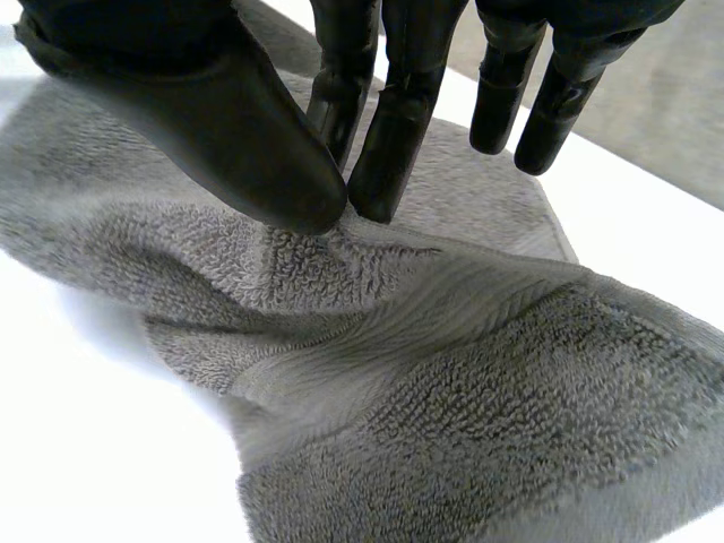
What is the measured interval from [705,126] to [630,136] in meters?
0.090

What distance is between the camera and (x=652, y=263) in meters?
0.479

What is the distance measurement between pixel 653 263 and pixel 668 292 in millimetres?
43

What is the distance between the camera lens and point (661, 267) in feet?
1.561

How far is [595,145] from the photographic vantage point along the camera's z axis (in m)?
0.673

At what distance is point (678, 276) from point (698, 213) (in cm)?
15.8

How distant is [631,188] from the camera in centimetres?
58.7

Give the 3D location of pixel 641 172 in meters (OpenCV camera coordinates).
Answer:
(0.403, -0.135, 0.627)

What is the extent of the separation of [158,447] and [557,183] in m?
0.527

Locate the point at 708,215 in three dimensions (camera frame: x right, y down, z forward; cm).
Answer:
(45.0, -6.7, 56.7)

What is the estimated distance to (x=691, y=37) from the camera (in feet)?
1.863

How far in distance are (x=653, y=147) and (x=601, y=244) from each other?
25.2 cm

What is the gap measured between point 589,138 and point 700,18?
0.189m

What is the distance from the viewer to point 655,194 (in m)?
0.588

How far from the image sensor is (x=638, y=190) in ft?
1.927

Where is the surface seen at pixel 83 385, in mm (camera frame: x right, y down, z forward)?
(-212, 90, 340)

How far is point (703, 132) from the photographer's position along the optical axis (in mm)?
581

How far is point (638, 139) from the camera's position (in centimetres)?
64.3
